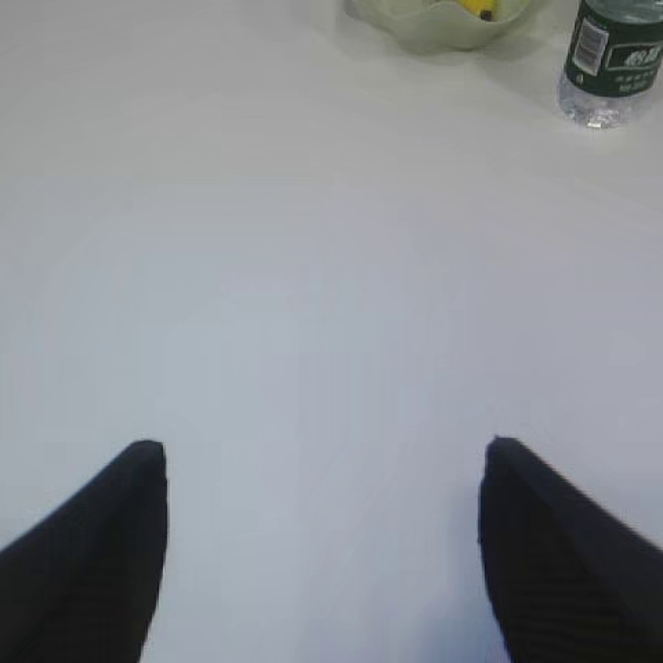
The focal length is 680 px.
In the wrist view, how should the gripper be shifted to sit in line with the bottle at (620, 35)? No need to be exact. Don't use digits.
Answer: Eighteen centimetres right and eight centimetres up
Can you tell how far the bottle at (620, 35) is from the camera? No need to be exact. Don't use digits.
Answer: Forty-two centimetres
